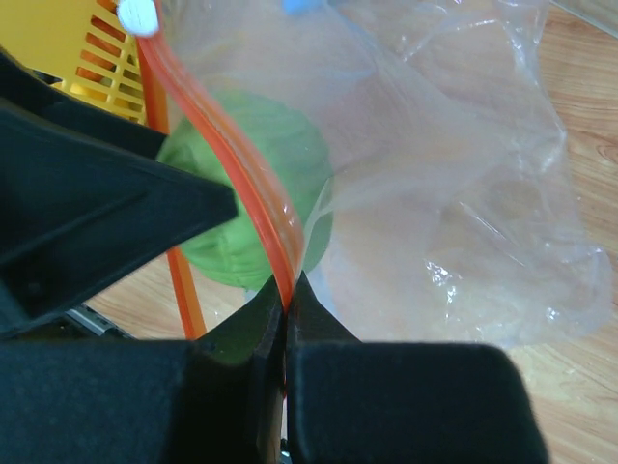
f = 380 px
**Question:** From where this photo was taken, how far away is the spot at column 557, row 277?
**Answer:** 11.7 in.

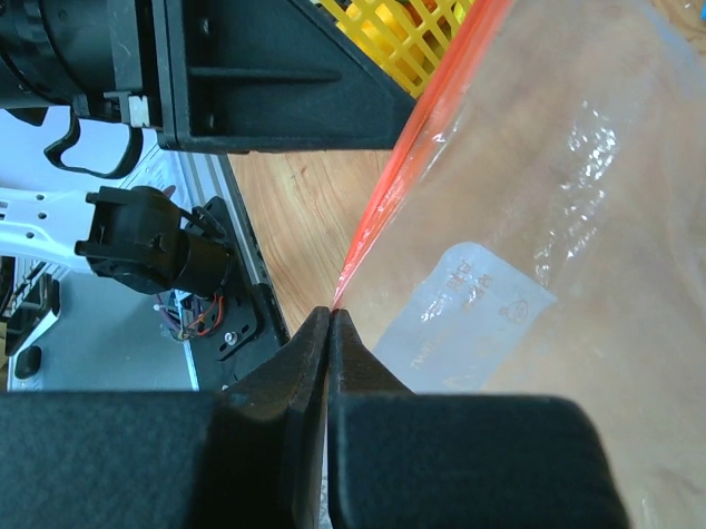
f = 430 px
**Question:** From where this photo was taken, how far away is the spot at column 37, row 369?
**Answer:** 27.5 in.

